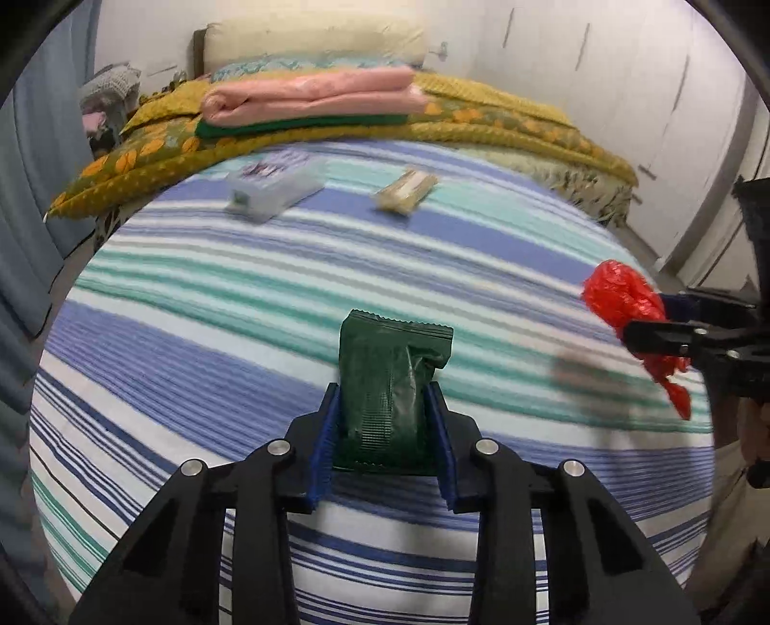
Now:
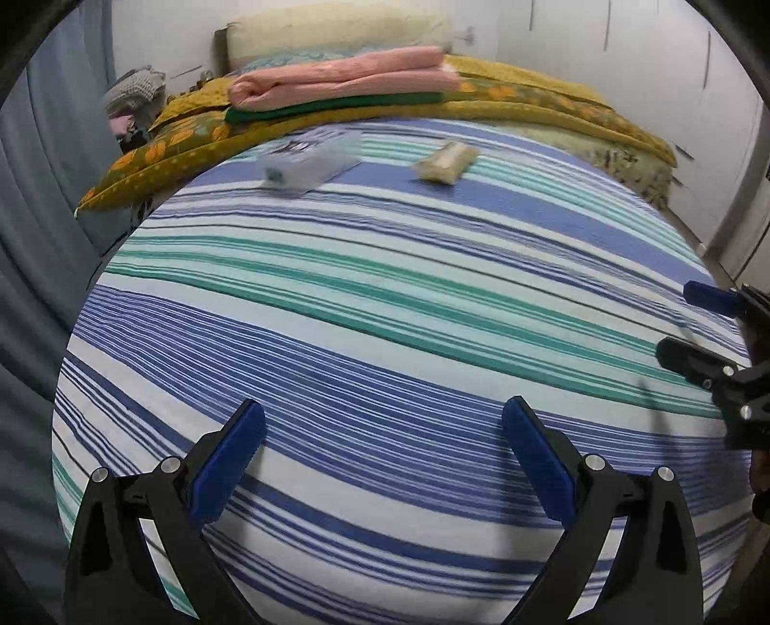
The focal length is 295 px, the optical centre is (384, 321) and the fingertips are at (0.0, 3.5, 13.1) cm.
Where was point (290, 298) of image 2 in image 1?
[258, 326]
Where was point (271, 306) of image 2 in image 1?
[240, 333]
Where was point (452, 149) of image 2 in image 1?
[412, 178]
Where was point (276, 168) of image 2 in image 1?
[243, 192]
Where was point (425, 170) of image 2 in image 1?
[385, 200]
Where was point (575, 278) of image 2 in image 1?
[527, 308]
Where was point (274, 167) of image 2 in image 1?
[241, 190]
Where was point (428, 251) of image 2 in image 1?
[388, 283]
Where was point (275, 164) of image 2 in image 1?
[242, 188]
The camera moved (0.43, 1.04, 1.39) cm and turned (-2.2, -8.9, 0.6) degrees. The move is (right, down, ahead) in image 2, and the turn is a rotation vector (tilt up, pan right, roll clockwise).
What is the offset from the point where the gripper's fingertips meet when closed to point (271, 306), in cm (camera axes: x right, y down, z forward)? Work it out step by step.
Same point in image 1: (240, 333)
Lens distortion: too large to triangulate
Depth by eye: about 15.4 cm
Right of the camera: about -6.2 cm
Down from the camera: about -0.9 cm
From the fingertips = (right, down, depth) - fingertips = (-6.2, -0.9, 15.4) - (0.0, 3.5, 13.1) = (-6.2, -4.4, 2.3) cm
Between the fingers? no
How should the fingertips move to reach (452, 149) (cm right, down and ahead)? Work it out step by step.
Same point in image 1: (412, 178)
Lens distortion: too large to triangulate
Depth by eye: about 24.1 cm
Right of the camera: about 6.5 cm
Down from the camera: about -16.4 cm
From the fingertips = (right, down, depth) - fingertips = (6.5, -16.4, 24.1) - (0.0, 3.5, 13.1) = (6.5, -19.9, 11.0) cm
Between the fingers? no
